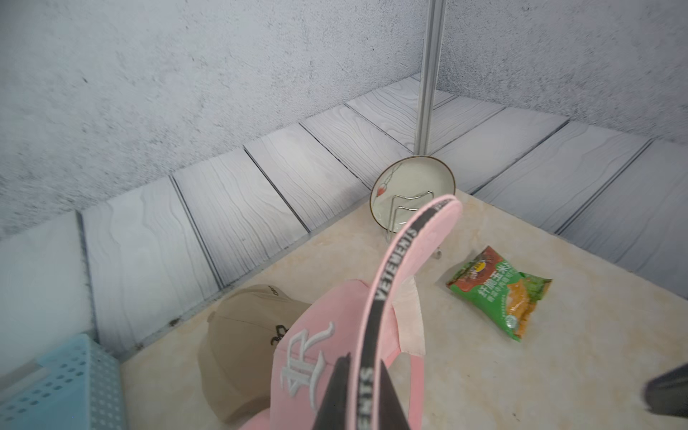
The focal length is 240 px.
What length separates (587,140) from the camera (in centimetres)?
47.2

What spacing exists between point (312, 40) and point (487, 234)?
53.6cm

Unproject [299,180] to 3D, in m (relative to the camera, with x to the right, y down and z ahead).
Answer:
(-0.122, -0.101, 0.556)

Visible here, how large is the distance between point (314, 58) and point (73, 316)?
0.574 m

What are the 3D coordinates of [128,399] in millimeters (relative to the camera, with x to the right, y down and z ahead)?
(-355, 252, 378)

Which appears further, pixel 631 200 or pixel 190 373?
pixel 631 200

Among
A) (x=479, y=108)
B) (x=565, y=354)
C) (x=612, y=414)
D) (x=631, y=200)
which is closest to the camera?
(x=612, y=414)

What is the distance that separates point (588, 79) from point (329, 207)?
0.560m

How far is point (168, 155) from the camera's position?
0.422 metres

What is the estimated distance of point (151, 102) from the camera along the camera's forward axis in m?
0.371

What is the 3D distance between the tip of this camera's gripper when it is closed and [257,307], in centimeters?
32.2

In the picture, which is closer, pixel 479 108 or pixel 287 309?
pixel 287 309

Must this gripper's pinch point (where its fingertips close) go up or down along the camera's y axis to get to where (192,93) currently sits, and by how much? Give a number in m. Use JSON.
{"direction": "up", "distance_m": 0.257}

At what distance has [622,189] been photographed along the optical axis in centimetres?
45.8

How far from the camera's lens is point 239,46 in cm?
39.8

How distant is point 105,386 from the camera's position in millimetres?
363

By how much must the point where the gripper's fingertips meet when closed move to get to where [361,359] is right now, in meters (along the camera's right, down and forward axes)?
(0.003, -0.013, -0.022)

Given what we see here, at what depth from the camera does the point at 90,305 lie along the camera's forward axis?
1.202ft

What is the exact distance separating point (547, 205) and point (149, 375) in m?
0.850

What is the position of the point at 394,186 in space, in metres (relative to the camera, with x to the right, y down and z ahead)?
(0.084, -0.075, 0.474)

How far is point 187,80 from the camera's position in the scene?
38.4cm

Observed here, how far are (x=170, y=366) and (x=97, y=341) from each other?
4.51 inches

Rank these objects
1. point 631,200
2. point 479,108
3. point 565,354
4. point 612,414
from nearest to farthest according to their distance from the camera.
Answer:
point 612,414 < point 565,354 < point 631,200 < point 479,108

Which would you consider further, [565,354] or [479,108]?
[479,108]

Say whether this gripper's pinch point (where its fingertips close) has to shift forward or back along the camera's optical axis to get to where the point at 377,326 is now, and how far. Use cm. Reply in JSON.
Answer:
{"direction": "back", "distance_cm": 1.7}

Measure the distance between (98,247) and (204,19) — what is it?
0.366 m

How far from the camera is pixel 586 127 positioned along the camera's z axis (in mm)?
469
